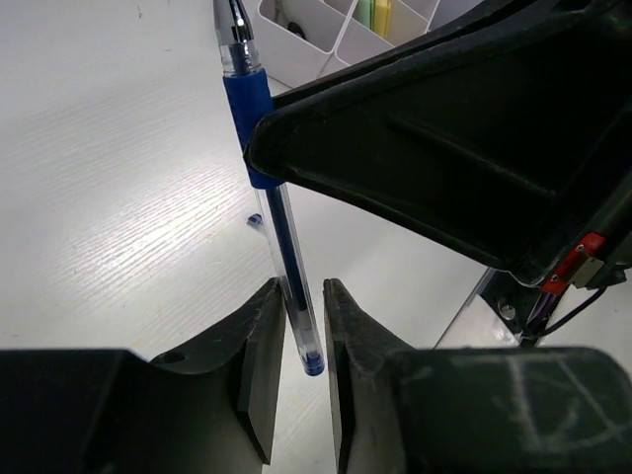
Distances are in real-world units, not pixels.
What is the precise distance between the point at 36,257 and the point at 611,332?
755mm

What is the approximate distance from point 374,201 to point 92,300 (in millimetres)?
289

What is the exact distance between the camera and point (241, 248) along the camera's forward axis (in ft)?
1.25

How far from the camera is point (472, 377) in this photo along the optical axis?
0.105ft

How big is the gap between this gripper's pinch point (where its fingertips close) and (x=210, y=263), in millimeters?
233

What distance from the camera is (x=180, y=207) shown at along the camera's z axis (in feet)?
1.21

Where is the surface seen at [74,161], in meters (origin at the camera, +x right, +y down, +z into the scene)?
(-0.218, -0.072, 0.341)

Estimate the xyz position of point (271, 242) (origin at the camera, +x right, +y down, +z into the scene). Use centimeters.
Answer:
(-1.4, 0.0, 11.5)

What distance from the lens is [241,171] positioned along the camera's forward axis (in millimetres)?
412

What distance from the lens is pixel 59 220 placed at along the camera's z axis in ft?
1.05

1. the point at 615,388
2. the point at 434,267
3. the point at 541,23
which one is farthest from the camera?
the point at 434,267

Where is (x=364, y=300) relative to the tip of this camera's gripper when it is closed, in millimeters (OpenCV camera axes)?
(56, 47, 273)

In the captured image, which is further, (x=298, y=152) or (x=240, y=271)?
(x=240, y=271)

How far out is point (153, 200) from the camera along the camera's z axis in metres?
0.36

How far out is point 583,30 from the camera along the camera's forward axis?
0.08 metres

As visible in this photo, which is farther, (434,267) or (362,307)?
(434,267)

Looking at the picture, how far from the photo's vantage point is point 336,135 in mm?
96

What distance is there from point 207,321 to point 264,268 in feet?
0.25

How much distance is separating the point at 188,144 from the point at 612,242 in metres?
0.38

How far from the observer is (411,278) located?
1.514 ft

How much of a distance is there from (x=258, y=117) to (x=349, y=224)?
14.10 inches

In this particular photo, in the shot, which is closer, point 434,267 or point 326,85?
point 326,85

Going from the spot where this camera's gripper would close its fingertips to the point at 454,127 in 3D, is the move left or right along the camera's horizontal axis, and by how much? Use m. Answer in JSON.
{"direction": "right", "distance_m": 0.040}

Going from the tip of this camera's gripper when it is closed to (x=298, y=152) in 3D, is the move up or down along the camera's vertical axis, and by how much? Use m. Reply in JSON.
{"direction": "up", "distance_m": 0.039}

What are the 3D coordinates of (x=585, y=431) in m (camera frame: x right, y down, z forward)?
(0.021, 0.015, 0.030)

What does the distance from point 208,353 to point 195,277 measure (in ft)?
0.95

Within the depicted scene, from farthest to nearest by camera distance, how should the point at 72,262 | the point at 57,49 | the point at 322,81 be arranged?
the point at 57,49 → the point at 72,262 → the point at 322,81
